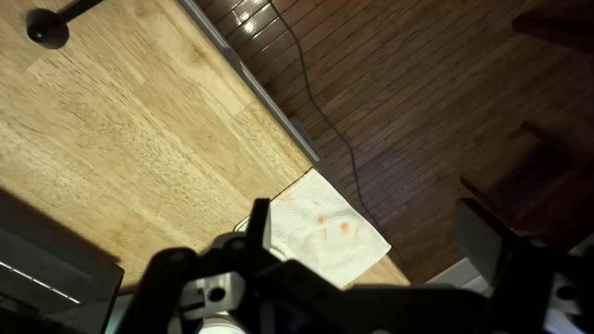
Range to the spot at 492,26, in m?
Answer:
1.64
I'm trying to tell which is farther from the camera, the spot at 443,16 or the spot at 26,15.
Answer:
spot at 443,16
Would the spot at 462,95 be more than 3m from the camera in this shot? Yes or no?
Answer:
no
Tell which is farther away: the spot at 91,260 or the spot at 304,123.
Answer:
spot at 304,123
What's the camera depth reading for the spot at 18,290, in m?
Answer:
0.39
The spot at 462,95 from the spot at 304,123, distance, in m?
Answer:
0.86
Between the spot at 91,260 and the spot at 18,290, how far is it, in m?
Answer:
0.09
